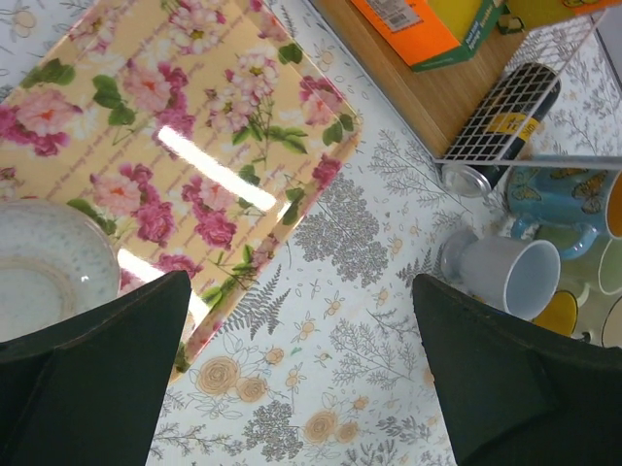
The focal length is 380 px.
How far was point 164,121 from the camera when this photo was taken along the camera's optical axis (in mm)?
285

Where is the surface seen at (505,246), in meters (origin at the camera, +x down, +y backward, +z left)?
(0.010, -0.380, -0.203)

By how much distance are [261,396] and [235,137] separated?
9.97 inches

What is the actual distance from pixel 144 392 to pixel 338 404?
0.362 metres

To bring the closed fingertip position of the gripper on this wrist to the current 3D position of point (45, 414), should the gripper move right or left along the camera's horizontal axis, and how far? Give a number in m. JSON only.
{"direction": "left", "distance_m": 0.045}

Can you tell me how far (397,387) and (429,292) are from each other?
1.254 ft

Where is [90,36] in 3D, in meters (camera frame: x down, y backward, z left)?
(-0.134, -0.252, 0.142)

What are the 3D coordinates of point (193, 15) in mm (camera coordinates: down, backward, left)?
(-164, -279, 81)

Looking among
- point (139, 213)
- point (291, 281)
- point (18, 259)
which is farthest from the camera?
point (291, 281)

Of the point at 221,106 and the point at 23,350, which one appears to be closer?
the point at 23,350

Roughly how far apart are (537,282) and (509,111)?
18.2 centimetres

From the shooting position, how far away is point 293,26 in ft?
1.037

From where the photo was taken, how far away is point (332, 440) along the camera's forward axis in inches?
17.28

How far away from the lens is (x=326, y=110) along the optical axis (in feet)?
1.122

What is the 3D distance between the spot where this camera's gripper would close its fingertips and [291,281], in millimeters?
221

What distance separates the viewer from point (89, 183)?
0.894 feet

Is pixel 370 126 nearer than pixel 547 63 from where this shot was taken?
Yes

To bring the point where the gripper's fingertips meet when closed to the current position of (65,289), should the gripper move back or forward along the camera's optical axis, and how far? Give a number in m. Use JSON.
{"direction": "forward", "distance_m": 0.057}

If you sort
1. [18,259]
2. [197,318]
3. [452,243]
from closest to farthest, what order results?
[18,259] → [197,318] → [452,243]

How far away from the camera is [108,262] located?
0.227 m

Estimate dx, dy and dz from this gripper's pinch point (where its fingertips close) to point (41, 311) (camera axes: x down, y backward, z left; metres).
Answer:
(0.022, -0.051, 0.138)

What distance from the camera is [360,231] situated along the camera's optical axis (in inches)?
15.39

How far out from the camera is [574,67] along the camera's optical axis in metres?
0.478

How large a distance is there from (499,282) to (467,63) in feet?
0.734

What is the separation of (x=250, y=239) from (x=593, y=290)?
42.9cm

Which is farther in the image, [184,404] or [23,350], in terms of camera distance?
[184,404]

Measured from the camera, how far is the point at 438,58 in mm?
320
